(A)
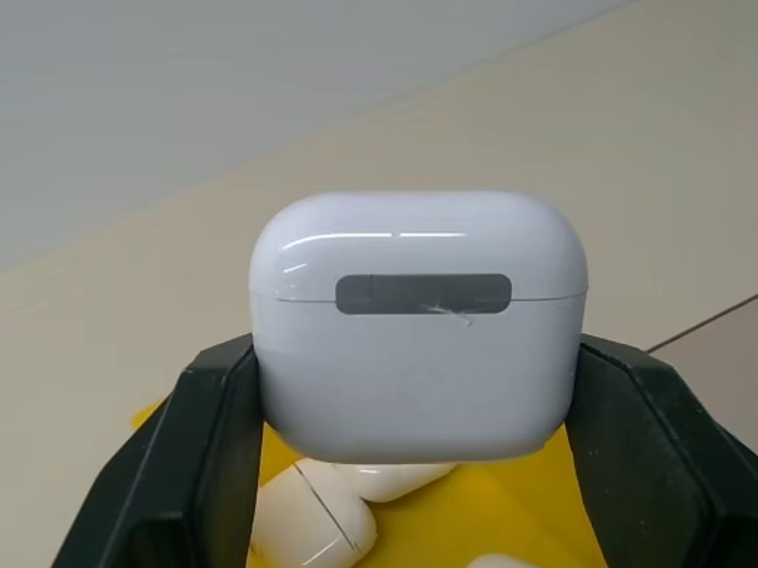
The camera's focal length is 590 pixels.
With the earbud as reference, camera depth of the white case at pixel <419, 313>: closer.
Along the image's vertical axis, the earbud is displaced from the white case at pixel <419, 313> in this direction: down.
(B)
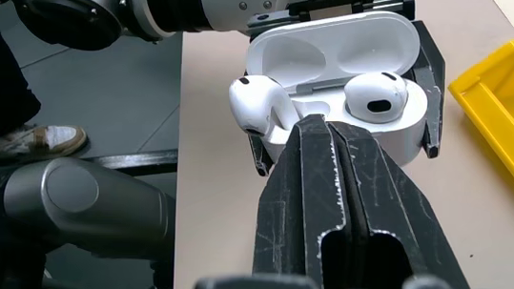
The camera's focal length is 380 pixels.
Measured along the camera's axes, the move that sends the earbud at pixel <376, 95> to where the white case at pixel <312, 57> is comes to 19 mm to the left, 14 mm up and 18 mm forward.
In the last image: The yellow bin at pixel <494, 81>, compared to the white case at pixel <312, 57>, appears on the right side in the image.
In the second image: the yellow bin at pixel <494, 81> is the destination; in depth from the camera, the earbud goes farther
